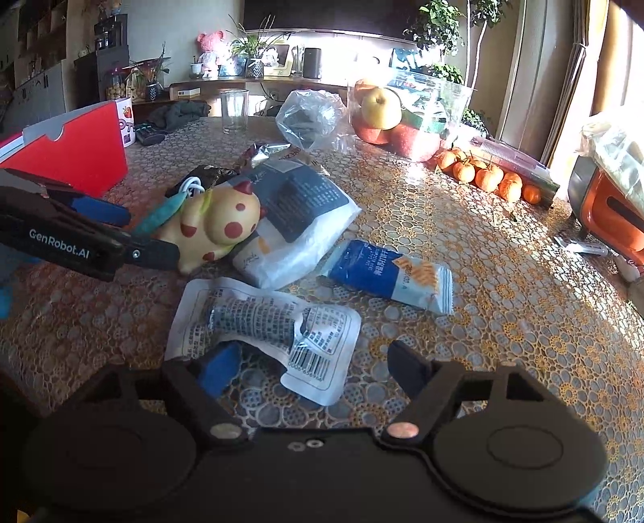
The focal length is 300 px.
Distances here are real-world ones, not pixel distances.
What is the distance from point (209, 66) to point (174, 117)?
1722 mm

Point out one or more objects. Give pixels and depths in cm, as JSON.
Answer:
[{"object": "yellow spotted toy", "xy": [217, 225], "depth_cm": 18.4}, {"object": "large white bag", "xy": [301, 217], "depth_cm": 20.1}, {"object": "blue snack packet", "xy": [386, 273], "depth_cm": 20.3}, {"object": "white printed packet", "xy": [261, 318], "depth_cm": 16.0}]

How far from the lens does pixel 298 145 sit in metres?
0.425

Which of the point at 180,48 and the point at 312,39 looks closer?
the point at 312,39

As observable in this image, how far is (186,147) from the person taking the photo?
43.2 centimetres

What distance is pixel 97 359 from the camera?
14.4 cm

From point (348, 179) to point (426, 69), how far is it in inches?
63.60

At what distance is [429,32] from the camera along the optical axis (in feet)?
3.590

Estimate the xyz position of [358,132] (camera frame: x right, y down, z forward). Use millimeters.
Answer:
(73, -247, 475)

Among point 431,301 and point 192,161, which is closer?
point 431,301

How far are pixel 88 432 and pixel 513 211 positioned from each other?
0.481 m

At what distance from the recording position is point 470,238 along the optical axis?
0.282 metres

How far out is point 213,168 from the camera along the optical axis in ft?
0.935

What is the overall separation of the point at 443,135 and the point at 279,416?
461mm

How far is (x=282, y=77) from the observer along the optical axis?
1.605 m

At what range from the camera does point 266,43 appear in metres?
1.510

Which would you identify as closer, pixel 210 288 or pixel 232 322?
pixel 232 322

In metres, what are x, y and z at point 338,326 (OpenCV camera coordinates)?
(0.013, 0.030, 0.175)
